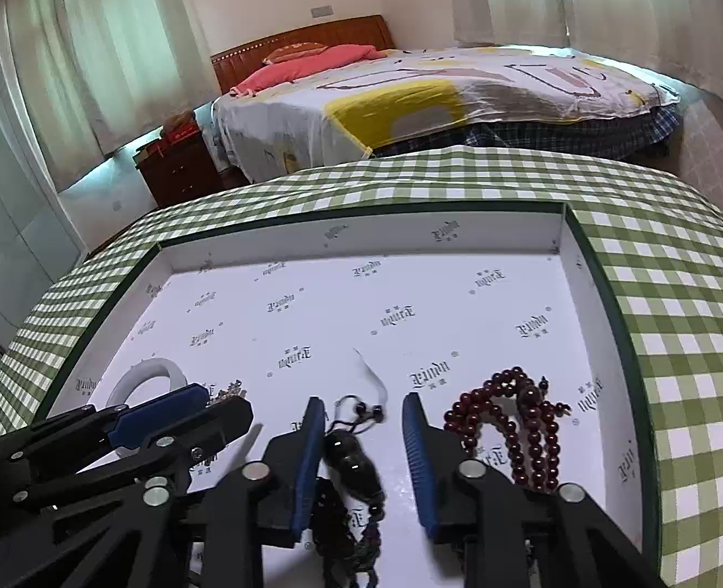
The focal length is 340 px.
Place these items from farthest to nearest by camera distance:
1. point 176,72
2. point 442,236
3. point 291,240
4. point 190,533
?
point 176,72 > point 291,240 > point 442,236 > point 190,533

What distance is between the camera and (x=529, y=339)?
14.9 cm

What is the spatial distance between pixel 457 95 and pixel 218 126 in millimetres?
1748

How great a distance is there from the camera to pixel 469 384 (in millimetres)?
140

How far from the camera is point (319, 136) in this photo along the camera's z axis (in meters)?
0.435

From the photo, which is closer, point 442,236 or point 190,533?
point 190,533

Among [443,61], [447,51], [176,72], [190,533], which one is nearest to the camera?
[190,533]

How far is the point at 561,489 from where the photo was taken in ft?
0.198

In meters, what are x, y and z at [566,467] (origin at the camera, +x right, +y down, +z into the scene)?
(0.080, 0.065, 0.099)

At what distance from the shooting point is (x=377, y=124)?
43.0 cm

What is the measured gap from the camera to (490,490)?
64mm

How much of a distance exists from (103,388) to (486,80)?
666 mm

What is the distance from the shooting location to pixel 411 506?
106 millimetres

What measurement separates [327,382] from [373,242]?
10.2cm

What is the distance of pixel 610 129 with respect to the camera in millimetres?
626

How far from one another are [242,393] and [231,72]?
96.22 inches

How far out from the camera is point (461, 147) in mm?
384

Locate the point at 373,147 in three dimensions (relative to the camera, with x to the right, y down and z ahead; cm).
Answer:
(1.7, -20.4, 43.6)

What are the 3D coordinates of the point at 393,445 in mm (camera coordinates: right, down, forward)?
(13, 61, 127)

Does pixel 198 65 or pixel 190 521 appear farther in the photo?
pixel 198 65

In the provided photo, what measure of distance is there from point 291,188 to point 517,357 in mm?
326

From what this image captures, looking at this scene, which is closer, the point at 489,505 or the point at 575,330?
the point at 489,505

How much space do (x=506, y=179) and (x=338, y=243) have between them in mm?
208
